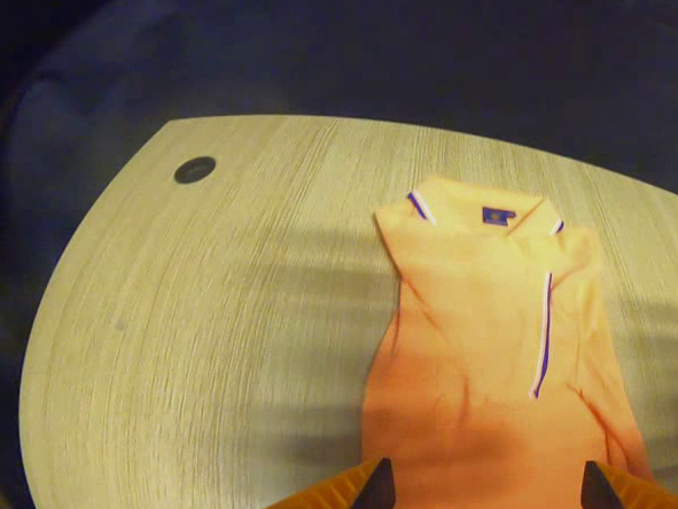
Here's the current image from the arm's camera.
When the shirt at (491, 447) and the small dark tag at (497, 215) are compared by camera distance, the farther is the small dark tag.
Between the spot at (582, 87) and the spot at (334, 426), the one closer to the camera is the spot at (334, 426).
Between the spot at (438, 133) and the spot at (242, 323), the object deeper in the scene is the spot at (438, 133).
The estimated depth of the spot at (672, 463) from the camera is 17.8 centimeters.
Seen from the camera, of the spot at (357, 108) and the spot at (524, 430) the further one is the spot at (357, 108).
